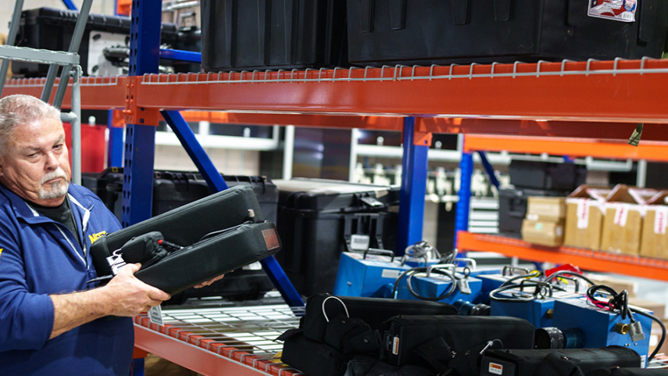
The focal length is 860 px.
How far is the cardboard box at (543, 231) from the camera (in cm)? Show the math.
Edge pixels: (521, 230), (564, 230)
Real span ≈ 28.3 cm
Apparent span = 564 − 521 = 43 px
Distance = focal length × real span ÷ apparent span = 860 × 28.3 ÷ 43 = 566.0 cm
